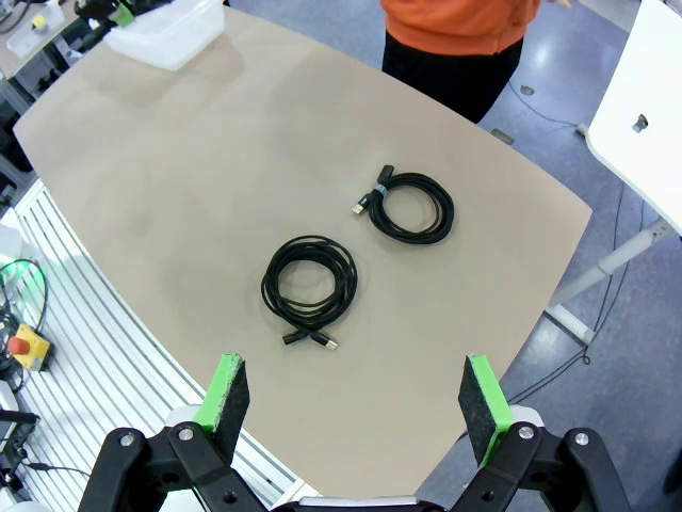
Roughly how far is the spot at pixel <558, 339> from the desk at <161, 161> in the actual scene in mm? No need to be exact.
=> Approx. 1474 millimetres.
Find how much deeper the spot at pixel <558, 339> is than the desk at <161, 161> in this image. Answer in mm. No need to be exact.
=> Approx. 733 millimetres.
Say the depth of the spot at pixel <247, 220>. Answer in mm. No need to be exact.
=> Approx. 568 millimetres.
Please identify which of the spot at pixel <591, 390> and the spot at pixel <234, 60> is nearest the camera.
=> The spot at pixel <234, 60>.
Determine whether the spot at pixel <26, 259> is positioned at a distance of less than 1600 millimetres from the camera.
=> Yep.
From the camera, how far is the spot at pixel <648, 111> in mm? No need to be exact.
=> Approx. 646 millimetres.
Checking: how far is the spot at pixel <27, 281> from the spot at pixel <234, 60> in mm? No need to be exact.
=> Approx. 717 millimetres.
